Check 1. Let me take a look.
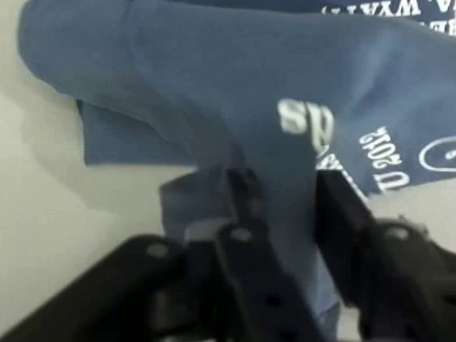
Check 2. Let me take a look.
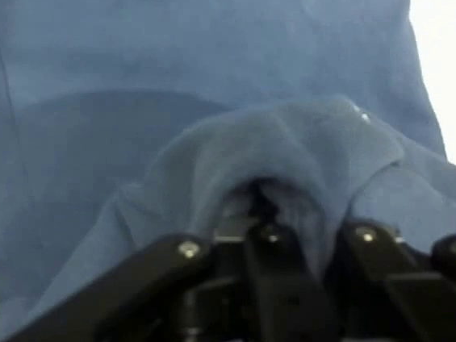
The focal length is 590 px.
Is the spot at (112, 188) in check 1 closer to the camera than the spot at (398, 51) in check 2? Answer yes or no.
no
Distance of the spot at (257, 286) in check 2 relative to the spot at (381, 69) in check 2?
21.8 centimetres
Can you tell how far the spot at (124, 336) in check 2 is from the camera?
10.0 centimetres
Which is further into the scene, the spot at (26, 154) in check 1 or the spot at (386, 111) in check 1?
the spot at (26, 154) in check 1
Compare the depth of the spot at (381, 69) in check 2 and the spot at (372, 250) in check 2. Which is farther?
the spot at (381, 69) in check 2
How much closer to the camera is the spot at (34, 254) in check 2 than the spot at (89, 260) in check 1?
12.4 centimetres
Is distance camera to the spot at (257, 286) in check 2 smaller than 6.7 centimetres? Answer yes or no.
no
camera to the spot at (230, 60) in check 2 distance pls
29.1 centimetres
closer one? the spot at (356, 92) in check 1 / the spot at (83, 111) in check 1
the spot at (356, 92) in check 1
